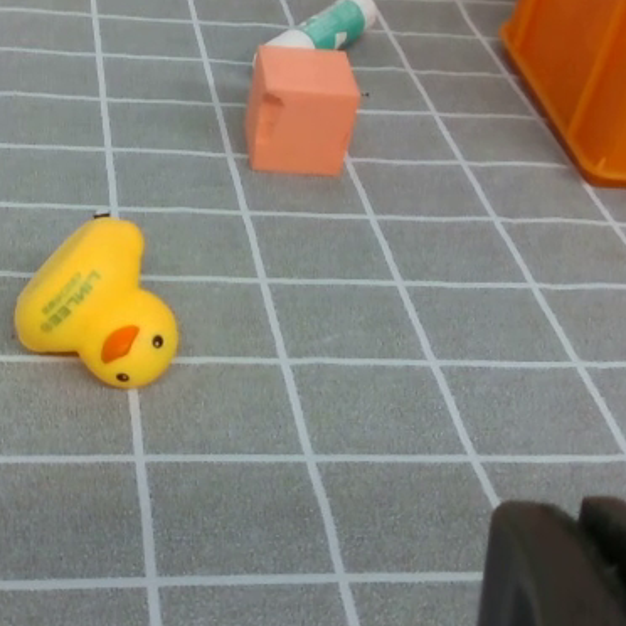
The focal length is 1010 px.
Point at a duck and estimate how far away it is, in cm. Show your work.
Location: (96, 308)
Opposite edges: (39, 268), (177, 330)
Apparent size = √((177 - 39)² + (330 - 268)²) = 151 px
Physical size ≈ 4.5 cm
Distance = focal length × physical size / apparent size = 1010 × 4.5 / 151 = 30.1 cm
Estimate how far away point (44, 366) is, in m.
0.313
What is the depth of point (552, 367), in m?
0.340
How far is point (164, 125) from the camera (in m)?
0.433
